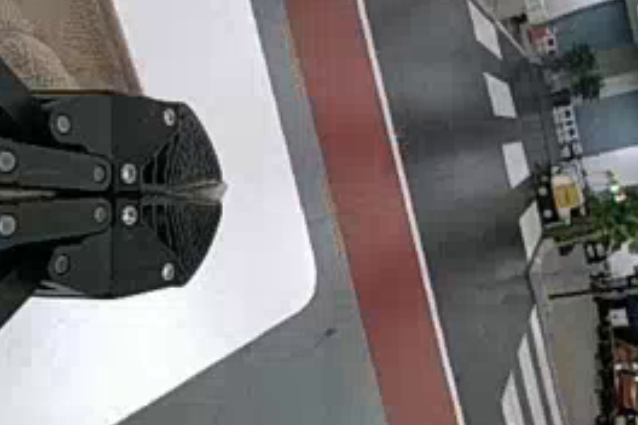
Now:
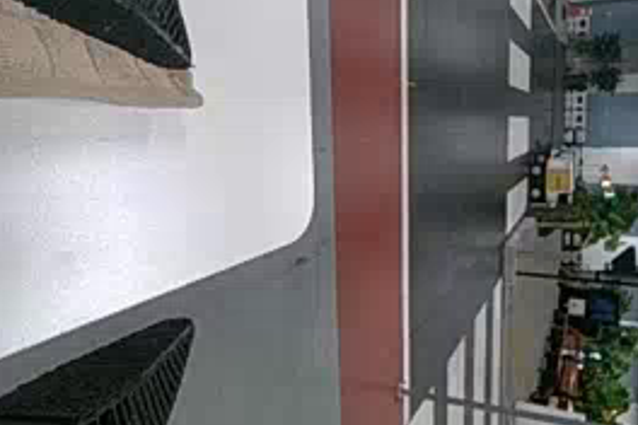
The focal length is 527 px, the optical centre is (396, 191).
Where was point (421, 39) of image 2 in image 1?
[399, 92]
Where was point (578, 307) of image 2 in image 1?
[620, 318]
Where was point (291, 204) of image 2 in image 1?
[292, 273]
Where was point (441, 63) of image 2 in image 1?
[423, 111]
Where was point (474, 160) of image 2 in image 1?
[479, 195]
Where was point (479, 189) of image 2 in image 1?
[490, 222]
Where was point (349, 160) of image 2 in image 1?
[354, 222]
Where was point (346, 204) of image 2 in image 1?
[361, 266]
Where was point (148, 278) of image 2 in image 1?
[158, 377]
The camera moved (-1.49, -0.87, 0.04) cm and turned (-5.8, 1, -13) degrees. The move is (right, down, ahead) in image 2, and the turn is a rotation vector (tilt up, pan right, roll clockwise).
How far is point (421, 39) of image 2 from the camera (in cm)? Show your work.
Match in image 1: (399, 92)
Lens distortion: small
With the camera's turn undone = (399, 92) rotated by (5.8, -1, 13) degrees = (419, 38)
Disparity in x = 419 - 421 = -2 px, too small to triangulate
Depth ≈ 335.3 cm
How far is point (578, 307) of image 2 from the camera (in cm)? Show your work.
Match in image 1: (620, 318)
Lens distortion: small
With the camera's turn undone = (620, 318) rotated by (5.8, -1, 13) degrees = (577, 307)
Disparity in x = 577 - 578 = -1 px, too small to triangulate
Depth ≈ 1348.9 cm
